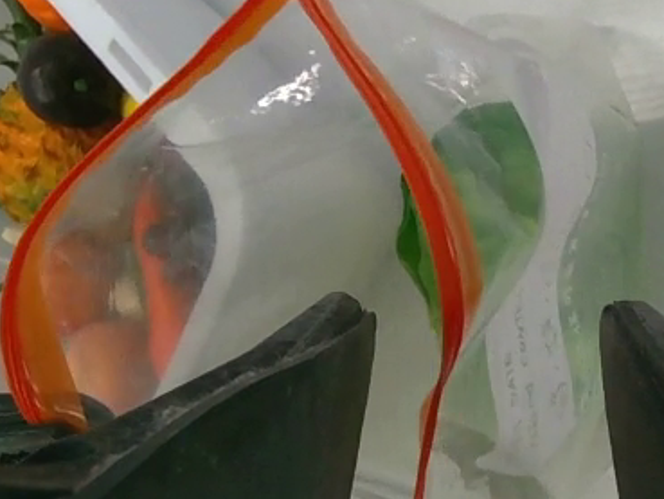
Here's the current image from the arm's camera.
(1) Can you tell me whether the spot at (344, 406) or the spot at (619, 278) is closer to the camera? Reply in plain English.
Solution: The spot at (344, 406) is closer to the camera.
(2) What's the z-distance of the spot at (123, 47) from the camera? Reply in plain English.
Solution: About 370mm from the camera.
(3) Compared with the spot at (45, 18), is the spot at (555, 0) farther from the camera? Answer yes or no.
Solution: No
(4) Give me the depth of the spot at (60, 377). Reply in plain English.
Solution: 194mm or so.
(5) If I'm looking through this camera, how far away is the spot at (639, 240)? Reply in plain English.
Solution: It's roughly 349mm from the lens.
